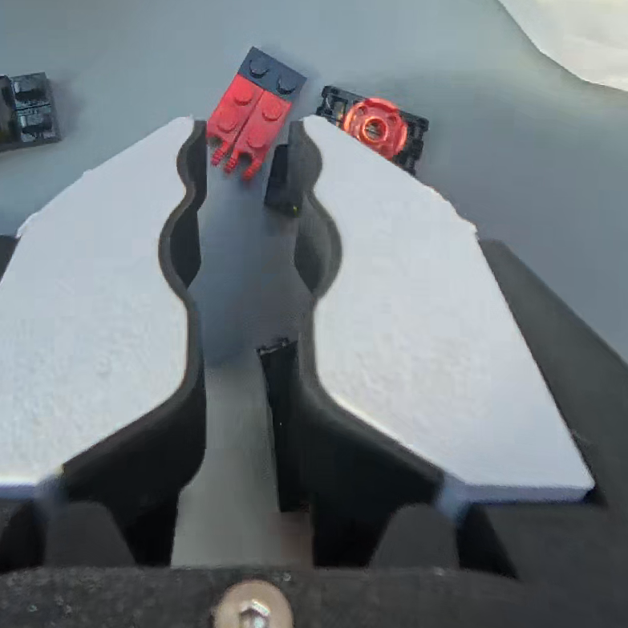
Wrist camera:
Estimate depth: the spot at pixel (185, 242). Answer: About 99 millimetres.
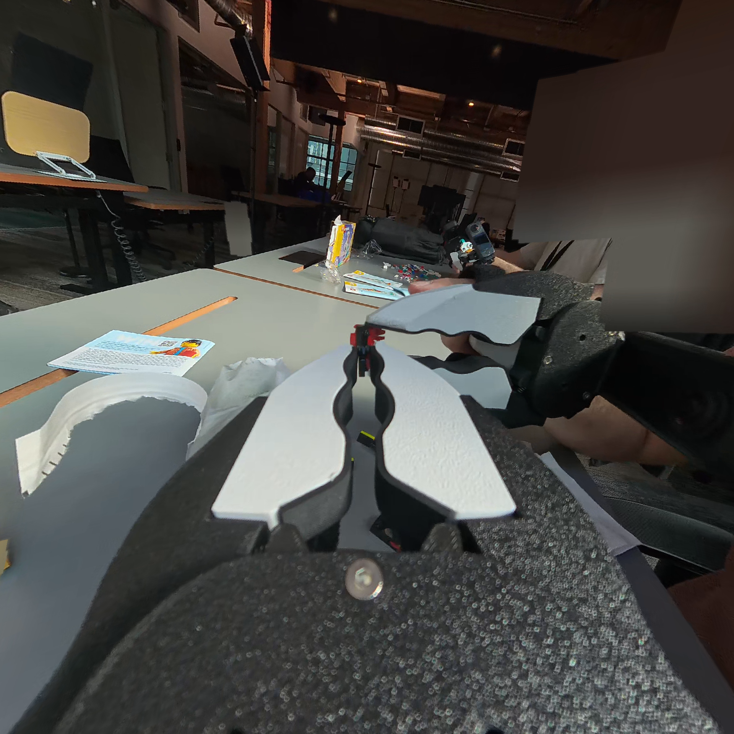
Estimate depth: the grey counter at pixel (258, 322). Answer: About 548 millimetres.
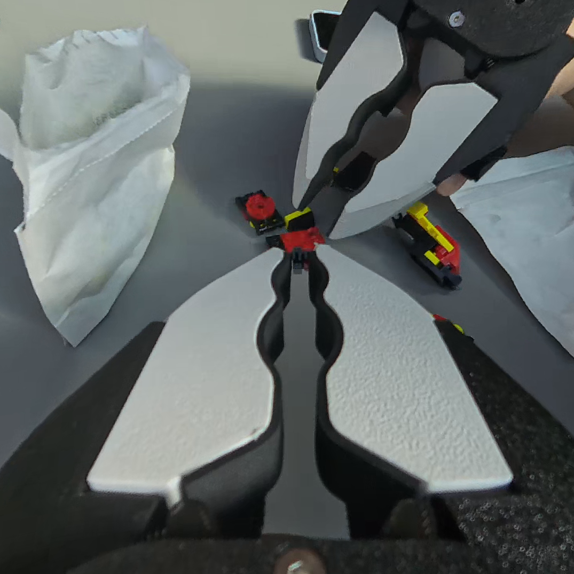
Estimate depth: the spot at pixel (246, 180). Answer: About 259 millimetres.
